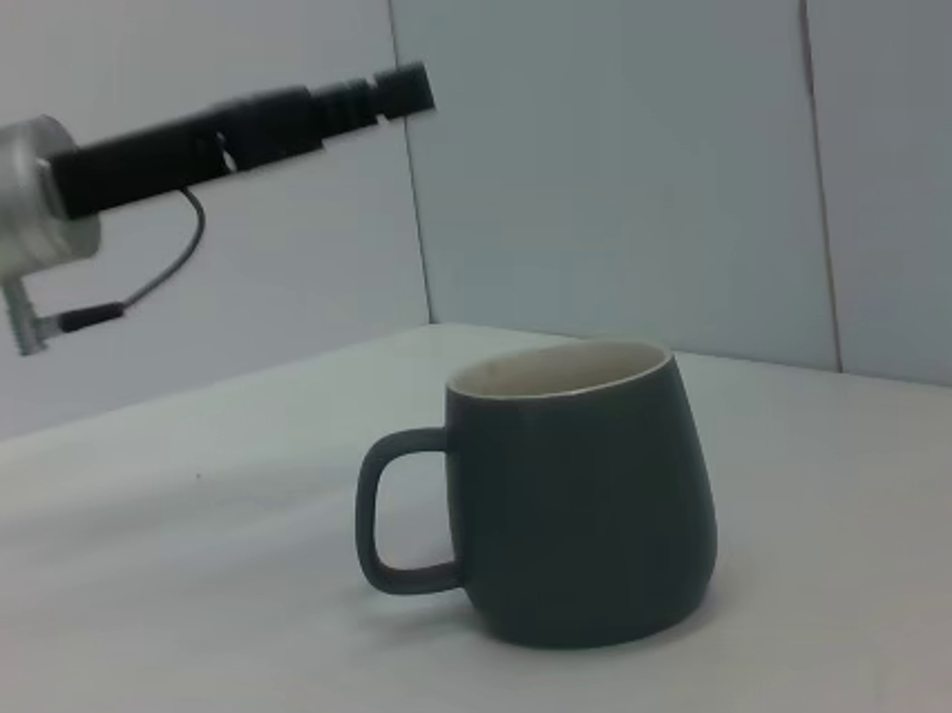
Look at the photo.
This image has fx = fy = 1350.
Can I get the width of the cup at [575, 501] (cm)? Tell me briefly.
The cup at [575, 501] measures 13.1 cm across.
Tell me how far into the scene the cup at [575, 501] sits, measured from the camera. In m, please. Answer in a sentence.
Measured from the camera, the cup at [575, 501] is 0.459 m away.
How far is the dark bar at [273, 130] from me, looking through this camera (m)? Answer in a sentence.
The distance from the camera to the dark bar at [273, 130] is 0.527 m.
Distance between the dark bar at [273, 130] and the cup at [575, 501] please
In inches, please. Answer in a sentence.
A string stretched from the dark bar at [273, 130] to the cup at [575, 501] would measure 7.3 in.
